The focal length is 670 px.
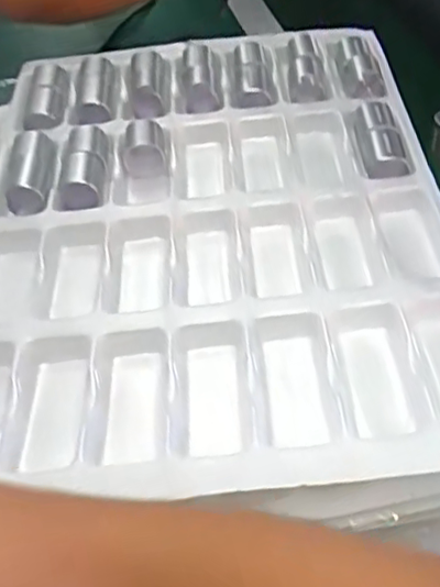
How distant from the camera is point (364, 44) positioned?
1.950 ft

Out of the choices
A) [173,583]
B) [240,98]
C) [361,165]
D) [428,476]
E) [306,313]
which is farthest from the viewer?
[240,98]

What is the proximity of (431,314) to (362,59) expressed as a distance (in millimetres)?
270

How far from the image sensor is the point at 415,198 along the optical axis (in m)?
0.464

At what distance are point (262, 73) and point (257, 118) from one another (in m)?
0.058

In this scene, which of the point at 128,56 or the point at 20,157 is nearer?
the point at 20,157

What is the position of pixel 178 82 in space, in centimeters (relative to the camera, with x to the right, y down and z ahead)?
(-3.3, -17.3, 58.3)

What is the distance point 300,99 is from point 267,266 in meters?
0.160

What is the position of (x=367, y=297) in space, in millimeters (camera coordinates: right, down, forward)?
(88, 3, 394)

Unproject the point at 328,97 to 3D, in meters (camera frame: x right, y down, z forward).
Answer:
(0.088, -0.156, 0.558)

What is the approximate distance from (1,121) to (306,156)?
0.905 ft

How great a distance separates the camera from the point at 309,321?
38.9cm

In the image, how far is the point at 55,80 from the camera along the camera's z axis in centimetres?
58.8

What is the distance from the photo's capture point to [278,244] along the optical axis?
474mm

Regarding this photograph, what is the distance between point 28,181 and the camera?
486 millimetres

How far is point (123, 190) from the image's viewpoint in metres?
0.518

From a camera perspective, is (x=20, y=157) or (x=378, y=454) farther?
(x=20, y=157)

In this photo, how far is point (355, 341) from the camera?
15.27 inches

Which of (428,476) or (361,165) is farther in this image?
(361,165)

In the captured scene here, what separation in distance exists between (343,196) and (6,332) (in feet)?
0.782

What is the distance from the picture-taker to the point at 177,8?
783 mm

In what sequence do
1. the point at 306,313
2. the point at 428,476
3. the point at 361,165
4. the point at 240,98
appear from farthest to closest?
the point at 240,98, the point at 361,165, the point at 306,313, the point at 428,476

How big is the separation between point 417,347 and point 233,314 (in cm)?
10.7
